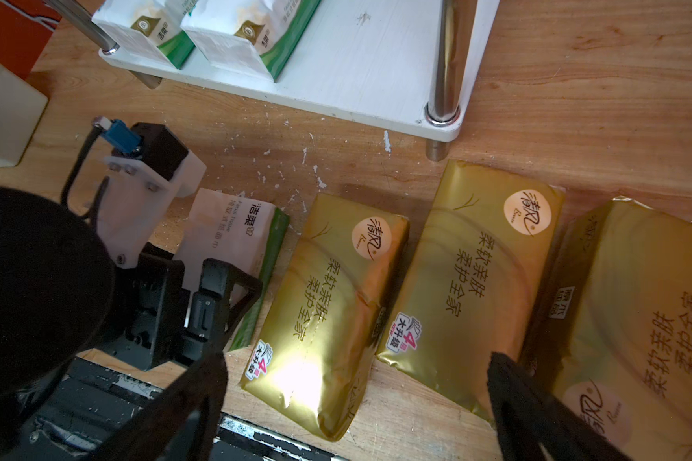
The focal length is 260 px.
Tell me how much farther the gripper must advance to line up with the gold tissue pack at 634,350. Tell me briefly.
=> Estimated 4.3 cm.
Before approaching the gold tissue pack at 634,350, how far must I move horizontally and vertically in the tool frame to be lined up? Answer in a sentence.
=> The gripper should go 15.7 cm to the right and 4.3 cm down.
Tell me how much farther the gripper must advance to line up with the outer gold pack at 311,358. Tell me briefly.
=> Estimated 6.1 cm.
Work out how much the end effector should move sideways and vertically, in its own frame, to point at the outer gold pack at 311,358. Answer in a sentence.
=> Move the gripper 3.5 cm to the left and 7.5 cm down.
